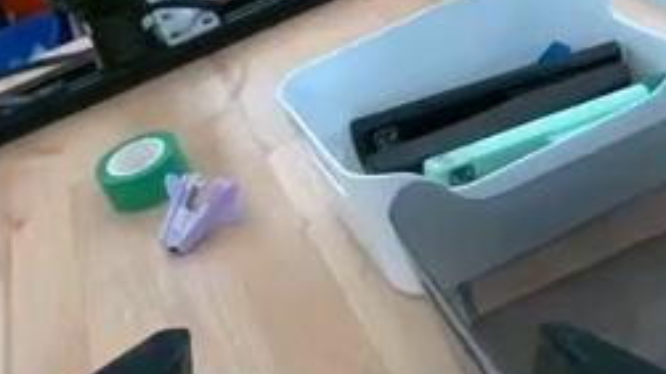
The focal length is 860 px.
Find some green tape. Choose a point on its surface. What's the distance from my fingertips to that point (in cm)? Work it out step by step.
Where the fingertips would meet: at (361, 358), depth ≈ 10.9 cm
Green tape: at (147, 157), depth ≈ 58.4 cm
Ahead = object depth − fingertip depth = 58.4 − 10.9 = 47.5 cm
Right of the fingertips ≈ -9.9 cm
Down from the fingertips ≈ -5.5 cm
Total distance = √(ahead² + right² + down²) = √(47.5² + (-9.9)² + (-5.5)²) = 48.8 cm
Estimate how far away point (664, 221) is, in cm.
40.3
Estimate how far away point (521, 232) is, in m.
0.395
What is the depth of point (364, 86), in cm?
49.2
